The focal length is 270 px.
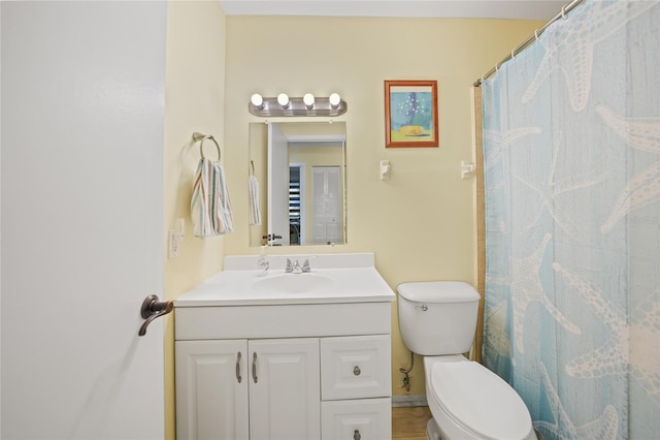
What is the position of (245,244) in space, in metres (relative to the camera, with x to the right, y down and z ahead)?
(-0.52, 0.15, 1.67)

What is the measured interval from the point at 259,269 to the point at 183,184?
0.66 m

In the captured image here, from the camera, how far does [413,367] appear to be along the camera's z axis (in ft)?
5.45

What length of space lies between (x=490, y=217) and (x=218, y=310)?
1.54m

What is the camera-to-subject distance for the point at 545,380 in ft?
3.87

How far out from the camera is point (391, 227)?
1.69 metres

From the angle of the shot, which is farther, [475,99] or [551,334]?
[475,99]

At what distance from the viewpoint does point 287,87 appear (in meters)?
1.67

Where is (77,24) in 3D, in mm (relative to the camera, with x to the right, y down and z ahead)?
(-444, -344, 474)

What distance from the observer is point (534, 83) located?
4.01 feet

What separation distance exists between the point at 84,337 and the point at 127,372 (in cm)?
17

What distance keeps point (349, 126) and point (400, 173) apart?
0.44 meters

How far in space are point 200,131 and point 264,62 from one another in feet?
2.20

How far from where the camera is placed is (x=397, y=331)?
5.47ft

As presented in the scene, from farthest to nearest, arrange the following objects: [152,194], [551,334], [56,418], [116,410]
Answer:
[551,334] → [152,194] → [116,410] → [56,418]

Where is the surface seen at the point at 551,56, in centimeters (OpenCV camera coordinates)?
(92, -68, 113)

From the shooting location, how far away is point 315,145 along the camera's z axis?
1.70m

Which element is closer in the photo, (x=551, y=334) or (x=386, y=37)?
(x=551, y=334)

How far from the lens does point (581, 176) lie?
101 centimetres

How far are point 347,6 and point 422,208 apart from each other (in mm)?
1297

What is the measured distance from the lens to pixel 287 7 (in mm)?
1613

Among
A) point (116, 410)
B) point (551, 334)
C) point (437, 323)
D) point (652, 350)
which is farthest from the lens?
point (437, 323)

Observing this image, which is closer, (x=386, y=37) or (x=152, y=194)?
(x=152, y=194)
